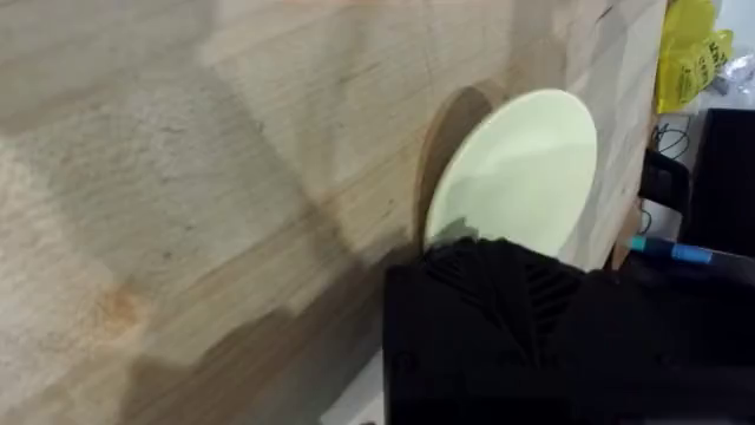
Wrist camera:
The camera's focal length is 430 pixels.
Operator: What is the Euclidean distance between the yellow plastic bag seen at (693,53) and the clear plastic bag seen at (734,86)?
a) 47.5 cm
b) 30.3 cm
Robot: a) 47.5 cm
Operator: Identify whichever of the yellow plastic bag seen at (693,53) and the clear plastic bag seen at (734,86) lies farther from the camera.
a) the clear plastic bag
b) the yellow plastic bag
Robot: a) the clear plastic bag
